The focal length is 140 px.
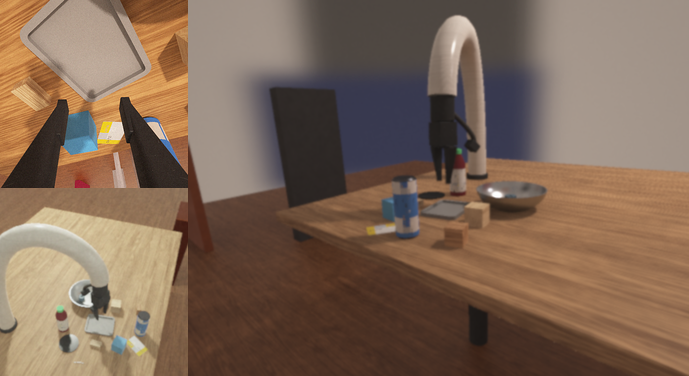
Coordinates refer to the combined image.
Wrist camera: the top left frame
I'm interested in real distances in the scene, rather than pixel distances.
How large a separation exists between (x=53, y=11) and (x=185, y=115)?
0.28 m

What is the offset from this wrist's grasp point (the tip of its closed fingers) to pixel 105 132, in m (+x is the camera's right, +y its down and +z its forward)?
(0.025, 0.075, 0.182)

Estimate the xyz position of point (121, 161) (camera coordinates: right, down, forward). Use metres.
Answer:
(0.469, 1.169, 2.404)

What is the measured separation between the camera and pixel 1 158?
0.36m

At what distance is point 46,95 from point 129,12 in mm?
153

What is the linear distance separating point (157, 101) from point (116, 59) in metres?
0.12

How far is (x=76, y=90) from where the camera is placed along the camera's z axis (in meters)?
0.20

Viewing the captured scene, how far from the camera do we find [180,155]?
2344mm

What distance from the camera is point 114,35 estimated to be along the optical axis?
0.519 feet

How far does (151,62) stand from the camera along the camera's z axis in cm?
18.8

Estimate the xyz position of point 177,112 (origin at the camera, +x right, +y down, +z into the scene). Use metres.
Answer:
(0.158, 0.034, 0.264)

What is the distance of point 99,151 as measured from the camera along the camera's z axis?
357 millimetres

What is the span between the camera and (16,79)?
195 mm

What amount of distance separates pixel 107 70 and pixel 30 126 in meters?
0.19

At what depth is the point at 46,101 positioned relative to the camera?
20.5 cm

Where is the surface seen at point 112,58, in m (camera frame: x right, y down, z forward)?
(0.024, -0.045, 0.177)

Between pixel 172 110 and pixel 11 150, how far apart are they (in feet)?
1.19

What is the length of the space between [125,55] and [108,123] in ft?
0.48

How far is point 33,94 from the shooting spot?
0.19 meters
